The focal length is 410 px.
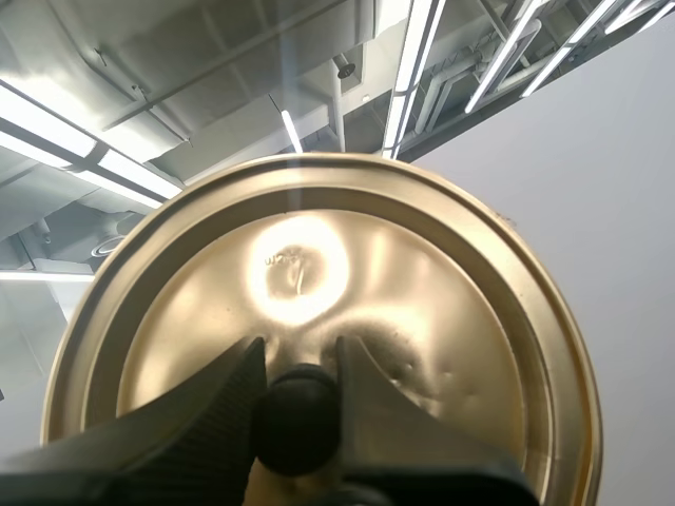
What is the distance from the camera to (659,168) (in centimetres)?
49.5

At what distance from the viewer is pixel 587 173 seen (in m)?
0.514

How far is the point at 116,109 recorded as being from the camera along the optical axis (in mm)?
2120

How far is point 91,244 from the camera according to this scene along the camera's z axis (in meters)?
3.163

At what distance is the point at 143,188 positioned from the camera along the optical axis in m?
1.671

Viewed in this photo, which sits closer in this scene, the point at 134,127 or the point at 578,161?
the point at 578,161

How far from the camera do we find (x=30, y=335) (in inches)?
107.19

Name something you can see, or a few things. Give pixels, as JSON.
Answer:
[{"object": "shiny golden lid", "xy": [422, 317]}]

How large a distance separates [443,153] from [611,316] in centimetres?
28.7

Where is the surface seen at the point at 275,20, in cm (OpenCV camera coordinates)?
(-34.0, -113.9, 200.1)

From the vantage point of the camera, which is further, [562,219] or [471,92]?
[471,92]

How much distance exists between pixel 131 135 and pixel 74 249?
1.315m

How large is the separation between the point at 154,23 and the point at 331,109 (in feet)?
4.874

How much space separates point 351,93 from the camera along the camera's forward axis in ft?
10.614

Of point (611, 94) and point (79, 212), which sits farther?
point (79, 212)

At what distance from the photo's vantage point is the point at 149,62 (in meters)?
1.952

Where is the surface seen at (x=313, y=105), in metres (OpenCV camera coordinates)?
(-0.226, -1.060, 2.973)

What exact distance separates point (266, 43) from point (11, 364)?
2.542 m
